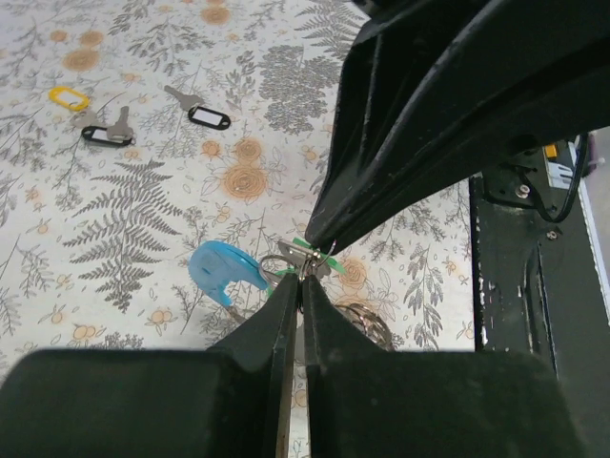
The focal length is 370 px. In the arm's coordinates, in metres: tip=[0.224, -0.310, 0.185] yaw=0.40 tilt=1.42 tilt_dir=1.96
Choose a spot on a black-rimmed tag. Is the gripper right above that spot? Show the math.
Black-rimmed tag: at (208, 116)
Where the gripper would land: (297, 280)
Gap right in the picture ≈ -0.091 m
Gap up in the picture ≈ 0.259 m
Picture right, in the arm's axes = (cos(yaw), sin(yaw)) = (cos(0.40), sin(0.40)) = (0.921, 0.389)
Picture up, in the arm's axes = (-sin(yaw), cos(yaw)) = (-0.389, 0.921)
Move = gap right · picture right + gap up · picture up = -0.091 · (0.921, 0.389) + 0.259 · (-0.389, 0.921) = (-0.185, 0.203) m
Target = tip + move = (0.224, -0.310) + (-0.185, 0.203) = (0.039, -0.107) m
Distance to move = √((-0.185)² + 0.203²) = 0.275 m
Lined up (within 0.02 m)? 0.275 ≥ 0.02, so no
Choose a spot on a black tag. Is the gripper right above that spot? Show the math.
Black tag: at (103, 135)
Where the gripper would land: (297, 280)
Gap right in the picture ≈ -0.193 m
Gap up in the picture ≈ 0.222 m
Picture right, in the arm's axes = (cos(yaw), sin(yaw)) = (cos(0.40), sin(0.40)) = (0.921, 0.389)
Picture up, in the arm's axes = (-sin(yaw), cos(yaw)) = (-0.389, 0.921)
Move = gap right · picture right + gap up · picture up = -0.193 · (0.921, 0.389) + 0.222 · (-0.389, 0.921) = (-0.264, 0.129) m
Target = tip + move = (0.224, -0.310) + (-0.264, 0.129) = (-0.040, -0.181) m
Distance to move = √((-0.264)² + 0.129²) = 0.294 m
Lined up (within 0.02 m)? 0.294 ≥ 0.02, so no
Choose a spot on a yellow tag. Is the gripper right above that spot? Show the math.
Yellow tag: at (69, 96)
Where the gripper would land: (297, 280)
Gap right in the picture ≈ -0.245 m
Gap up in the picture ≈ 0.275 m
Picture right, in the arm's axes = (cos(yaw), sin(yaw)) = (cos(0.40), sin(0.40)) = (0.921, 0.389)
Picture up, in the arm's axes = (-sin(yaw), cos(yaw)) = (-0.389, 0.921)
Move = gap right · picture right + gap up · picture up = -0.245 · (0.921, 0.389) + 0.275 · (-0.389, 0.921) = (-0.333, 0.158) m
Target = tip + move = (0.224, -0.310) + (-0.333, 0.158) = (-0.109, -0.152) m
Distance to move = √((-0.333)² + 0.158²) = 0.369 m
Lined up (within 0.02 m)? 0.369 ≥ 0.02, so no
